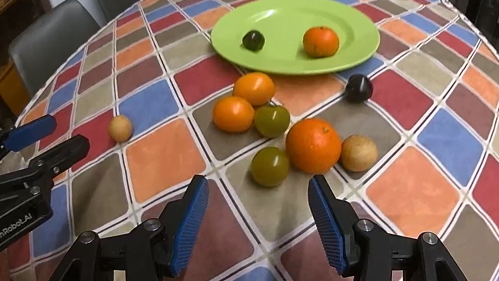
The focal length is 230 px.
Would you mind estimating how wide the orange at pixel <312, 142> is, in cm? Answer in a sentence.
A grasp on the orange at pixel <312, 142> requires a jaw opening of about 3.6 cm.
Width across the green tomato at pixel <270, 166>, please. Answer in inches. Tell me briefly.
The green tomato at pixel <270, 166> is roughly 1.0 in across.
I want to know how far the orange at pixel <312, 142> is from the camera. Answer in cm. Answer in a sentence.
The distance between the lens and the orange at pixel <312, 142> is 14.8 cm.
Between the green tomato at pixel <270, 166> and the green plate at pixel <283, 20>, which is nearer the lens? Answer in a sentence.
Between the green plate at pixel <283, 20> and the green tomato at pixel <270, 166>, the lens is nearest to the green tomato.
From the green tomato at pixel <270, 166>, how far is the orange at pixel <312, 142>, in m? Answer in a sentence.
The estimated distance from the orange at pixel <312, 142> to the green tomato at pixel <270, 166> is 0.032 m.
